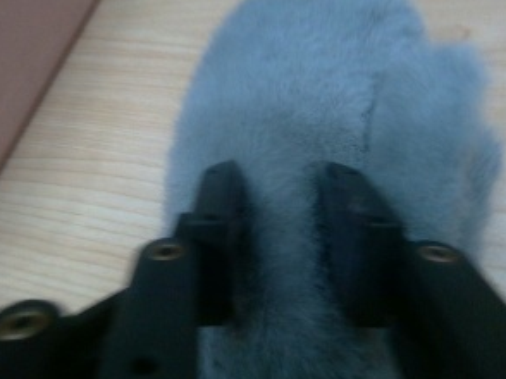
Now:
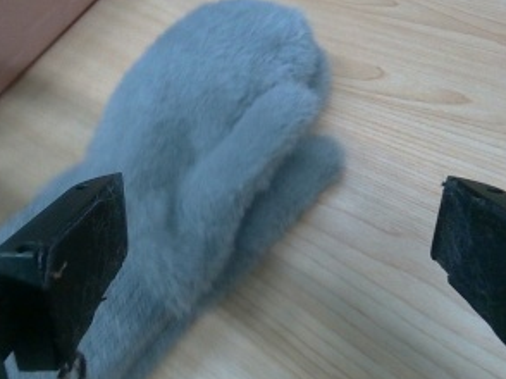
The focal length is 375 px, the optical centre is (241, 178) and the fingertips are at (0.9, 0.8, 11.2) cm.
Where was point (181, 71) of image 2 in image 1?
[279, 87]
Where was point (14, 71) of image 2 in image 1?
out of view
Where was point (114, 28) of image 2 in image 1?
[102, 80]
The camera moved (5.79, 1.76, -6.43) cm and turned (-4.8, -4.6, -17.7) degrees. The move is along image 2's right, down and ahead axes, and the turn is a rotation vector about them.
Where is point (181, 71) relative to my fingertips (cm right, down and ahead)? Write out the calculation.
Same point in image 1: (279, 87)
Lens distortion: small
Without the rotation = (279, 87) rotated by (4.8, 4.6, 17.7) degrees = (342, 73)
Shift in x = 342 - 181 = 161 px
Pixels from centre = 342 - 241 = 101 px
Depth = (focal length * move right - pixels from centre * move ahead) / shift = (375 * 5.79 - 101 * (-6.43)) / 161 = (2171.25 - (-649.43)) / 161 = 2820.68 / 161 = 17.5 cm
Right of the camera = (x - centre x) * depth / focal length = (181 - 241) * 17.5 / 375 = -2.8 cm
Down from the camera = (y - centre y) * depth / focal length = (71 - 178) * 17.5 / 375 = -5.0 cm
From the fingertips = (right, down, depth) - fingertips = (-2.8, -5.0, 17.5) - (0.9, 0.8, 11.2) = (-3.7, -5.8, 6.3) cm
Between the fingers? no
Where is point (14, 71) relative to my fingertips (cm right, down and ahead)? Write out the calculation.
Same point in image 1: out of view, so can't triangulate
Depth: about 28.1 cm
Right of the camera: about -17.2 cm
Down from the camera: about -8.1 cm
From the fingertips = (right, down, depth) - fingertips = (-17.2, -8.1, 28.1) - (0.9, 0.8, 11.2) = (-18.1, -8.9, 16.9) cm
Between the fingers? no
